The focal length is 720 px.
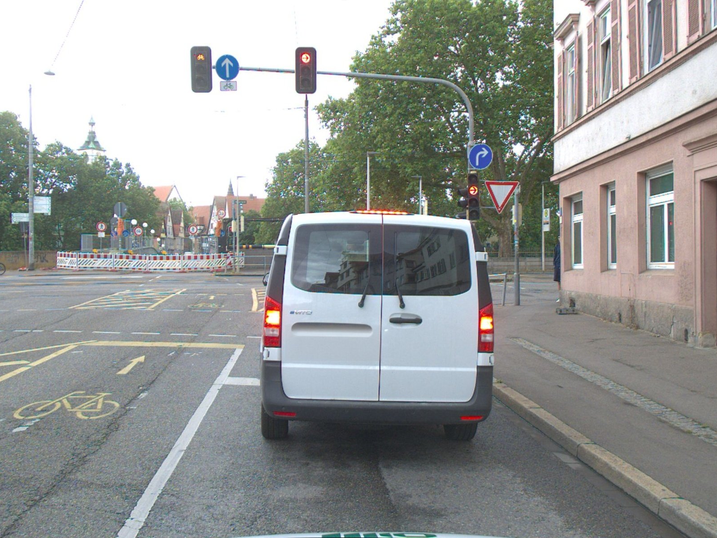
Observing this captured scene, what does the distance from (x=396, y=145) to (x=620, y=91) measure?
89.7 ft

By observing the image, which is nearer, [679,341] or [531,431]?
[531,431]

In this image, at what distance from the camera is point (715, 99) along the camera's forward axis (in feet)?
35.9

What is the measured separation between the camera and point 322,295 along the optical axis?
17.8ft

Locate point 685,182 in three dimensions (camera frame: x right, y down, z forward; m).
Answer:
(5.46, -1.38, 12.21)

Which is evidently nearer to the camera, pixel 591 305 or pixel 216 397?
pixel 216 397

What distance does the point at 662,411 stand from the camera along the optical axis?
745 centimetres

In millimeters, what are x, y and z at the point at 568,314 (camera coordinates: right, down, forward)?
(4922, 1023, 17077)

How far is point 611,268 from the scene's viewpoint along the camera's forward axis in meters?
16.4

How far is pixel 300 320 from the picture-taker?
5431mm

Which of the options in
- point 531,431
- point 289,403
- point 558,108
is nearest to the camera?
point 289,403

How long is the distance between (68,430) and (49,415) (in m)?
0.68

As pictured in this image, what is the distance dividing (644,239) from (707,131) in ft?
10.4

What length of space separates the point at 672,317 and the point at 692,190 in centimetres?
217

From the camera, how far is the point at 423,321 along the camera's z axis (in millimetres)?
5368

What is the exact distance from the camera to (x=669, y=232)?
13318 mm

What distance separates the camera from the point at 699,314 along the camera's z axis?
11.7 m

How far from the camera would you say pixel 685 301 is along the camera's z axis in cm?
1230

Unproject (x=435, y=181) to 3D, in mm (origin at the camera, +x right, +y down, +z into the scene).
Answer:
(5196, -5643, 49079)

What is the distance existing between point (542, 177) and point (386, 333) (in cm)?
4736

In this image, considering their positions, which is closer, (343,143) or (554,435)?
(554,435)

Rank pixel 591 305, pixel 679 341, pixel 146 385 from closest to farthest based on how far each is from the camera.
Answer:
pixel 146 385 < pixel 679 341 < pixel 591 305

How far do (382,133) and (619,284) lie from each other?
2842 cm
